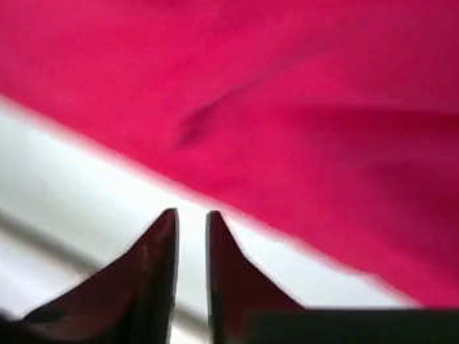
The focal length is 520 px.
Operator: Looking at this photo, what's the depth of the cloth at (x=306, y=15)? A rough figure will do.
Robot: 19 centimetres
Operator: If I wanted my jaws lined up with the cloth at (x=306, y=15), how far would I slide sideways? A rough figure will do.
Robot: 4 centimetres right
